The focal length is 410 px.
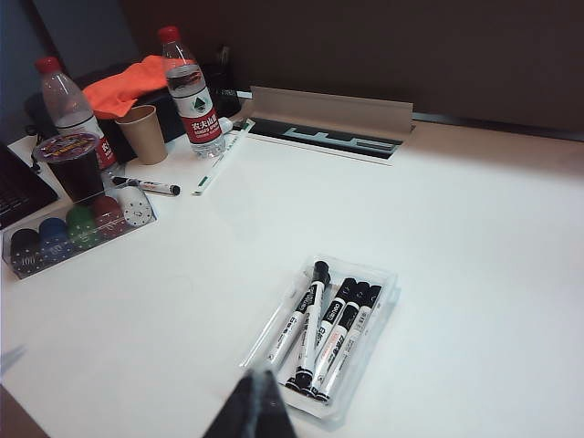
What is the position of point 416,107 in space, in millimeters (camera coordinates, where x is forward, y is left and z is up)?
(742, -213, 197)

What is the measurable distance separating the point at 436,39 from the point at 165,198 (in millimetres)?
504

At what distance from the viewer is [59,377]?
0.448 m

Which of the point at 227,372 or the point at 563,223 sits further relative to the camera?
the point at 563,223

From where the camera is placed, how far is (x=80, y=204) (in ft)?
2.182

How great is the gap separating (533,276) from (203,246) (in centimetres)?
40.9

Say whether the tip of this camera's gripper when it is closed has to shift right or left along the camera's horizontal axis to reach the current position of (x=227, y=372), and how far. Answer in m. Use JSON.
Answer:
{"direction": "left", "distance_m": 0.061}

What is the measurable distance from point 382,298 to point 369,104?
440mm

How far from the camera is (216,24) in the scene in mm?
888

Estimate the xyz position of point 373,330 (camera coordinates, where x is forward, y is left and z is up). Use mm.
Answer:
(431, -79, -117)

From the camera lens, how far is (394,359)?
40.2cm

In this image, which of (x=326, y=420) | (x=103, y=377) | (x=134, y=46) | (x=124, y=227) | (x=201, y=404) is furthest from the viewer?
(x=134, y=46)

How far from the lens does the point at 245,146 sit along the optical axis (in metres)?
0.803

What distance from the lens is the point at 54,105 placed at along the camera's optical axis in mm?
670

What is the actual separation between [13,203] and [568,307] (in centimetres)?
82.1

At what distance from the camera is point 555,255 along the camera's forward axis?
471 mm

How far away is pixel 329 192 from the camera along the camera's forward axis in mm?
638

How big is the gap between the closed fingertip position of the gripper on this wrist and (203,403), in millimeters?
342

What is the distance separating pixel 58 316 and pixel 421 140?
0.603m

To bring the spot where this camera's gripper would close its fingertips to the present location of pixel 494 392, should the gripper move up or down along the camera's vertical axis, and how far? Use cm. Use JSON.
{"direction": "down", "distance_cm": 11.5}

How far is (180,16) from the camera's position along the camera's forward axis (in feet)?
3.086

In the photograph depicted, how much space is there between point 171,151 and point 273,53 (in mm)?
288

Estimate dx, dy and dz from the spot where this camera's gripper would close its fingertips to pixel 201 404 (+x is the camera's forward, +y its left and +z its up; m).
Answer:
(0.301, 0.082, -0.141)

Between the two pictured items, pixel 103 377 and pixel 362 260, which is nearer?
pixel 103 377

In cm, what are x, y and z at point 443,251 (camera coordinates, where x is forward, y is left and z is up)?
(50.3, -17.6, -4.1)

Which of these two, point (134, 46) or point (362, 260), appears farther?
point (134, 46)

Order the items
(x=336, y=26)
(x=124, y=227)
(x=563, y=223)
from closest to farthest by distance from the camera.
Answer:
1. (x=563, y=223)
2. (x=124, y=227)
3. (x=336, y=26)
